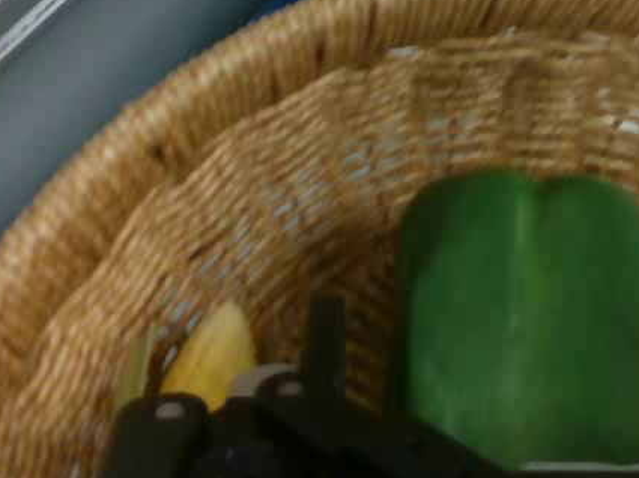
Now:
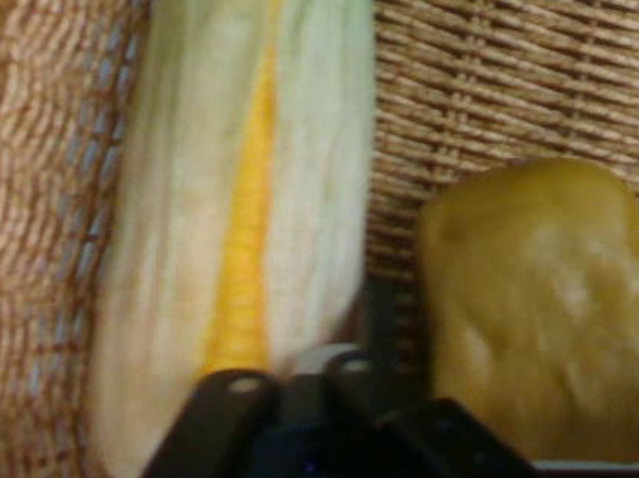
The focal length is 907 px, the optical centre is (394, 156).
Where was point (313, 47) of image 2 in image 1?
out of view
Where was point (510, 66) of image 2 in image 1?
out of view
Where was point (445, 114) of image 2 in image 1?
out of view
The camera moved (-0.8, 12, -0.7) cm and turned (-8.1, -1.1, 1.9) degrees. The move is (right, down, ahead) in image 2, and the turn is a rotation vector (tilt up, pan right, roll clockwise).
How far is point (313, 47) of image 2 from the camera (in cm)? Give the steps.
Match in image 1: out of view, so can't triangulate
Estimated depth ≈ 19.0 cm
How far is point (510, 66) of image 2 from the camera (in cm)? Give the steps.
Match in image 1: out of view, so can't triangulate
Estimated depth ≈ 23.6 cm
